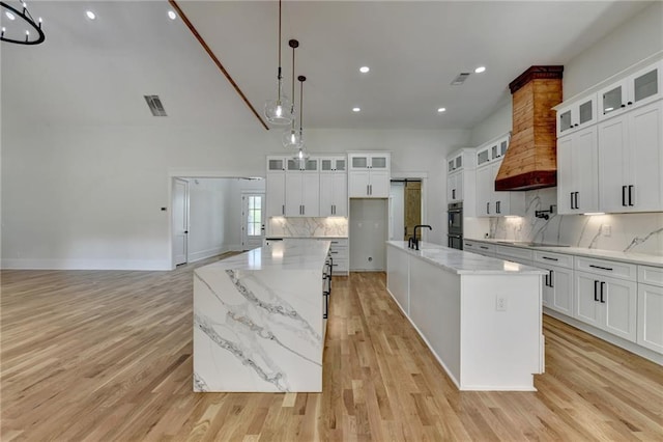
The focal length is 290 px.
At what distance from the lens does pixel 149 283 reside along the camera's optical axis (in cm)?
568

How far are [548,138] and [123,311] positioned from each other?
639 centimetres

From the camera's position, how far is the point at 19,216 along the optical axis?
7.20 metres

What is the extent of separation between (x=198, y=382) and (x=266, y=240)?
15.2 ft

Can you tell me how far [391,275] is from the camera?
488cm

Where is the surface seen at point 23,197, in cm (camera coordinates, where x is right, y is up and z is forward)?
(-756, 57, 721)

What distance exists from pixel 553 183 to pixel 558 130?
71 centimetres

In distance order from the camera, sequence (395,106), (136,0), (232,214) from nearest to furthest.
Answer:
1. (136,0)
2. (395,106)
3. (232,214)

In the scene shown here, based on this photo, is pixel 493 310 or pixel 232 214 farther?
pixel 232 214

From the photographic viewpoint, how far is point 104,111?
669cm

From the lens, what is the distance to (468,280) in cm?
216

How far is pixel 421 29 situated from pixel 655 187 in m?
2.91

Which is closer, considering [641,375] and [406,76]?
[641,375]

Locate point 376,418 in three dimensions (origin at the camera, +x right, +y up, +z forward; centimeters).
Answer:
(28, -123, 182)

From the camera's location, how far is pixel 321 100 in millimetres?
5566

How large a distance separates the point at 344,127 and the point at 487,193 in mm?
3472

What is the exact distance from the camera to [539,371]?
6.99ft

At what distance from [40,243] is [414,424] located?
944 centimetres

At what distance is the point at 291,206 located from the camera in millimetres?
6809

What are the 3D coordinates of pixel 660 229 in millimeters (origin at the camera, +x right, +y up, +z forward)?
(3362, -90, 3002)

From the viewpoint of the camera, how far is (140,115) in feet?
22.2

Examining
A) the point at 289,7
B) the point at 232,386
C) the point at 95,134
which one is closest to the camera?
the point at 232,386
